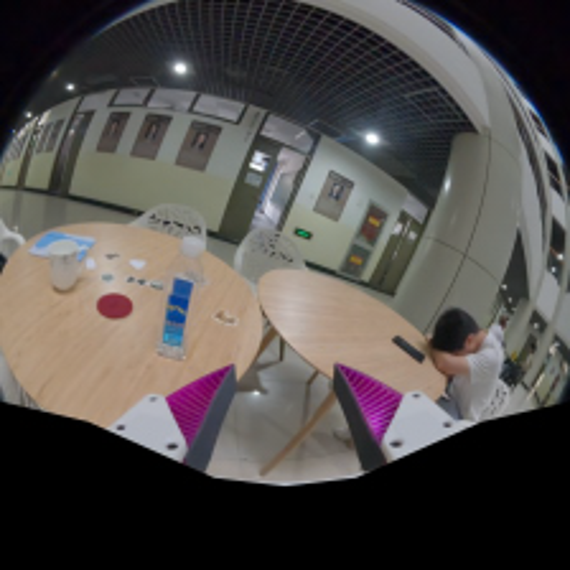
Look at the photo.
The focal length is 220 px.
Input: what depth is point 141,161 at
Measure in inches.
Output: I'd estimate 112.3 inches.
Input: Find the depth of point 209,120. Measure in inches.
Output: That's 113.2 inches.
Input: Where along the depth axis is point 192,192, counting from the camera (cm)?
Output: Somewhere near 338.7 centimeters.
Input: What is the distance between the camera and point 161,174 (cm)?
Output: Approximately 308.3 centimeters.
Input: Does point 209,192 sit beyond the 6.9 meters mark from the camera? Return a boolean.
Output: False
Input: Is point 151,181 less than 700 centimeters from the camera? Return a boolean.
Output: True
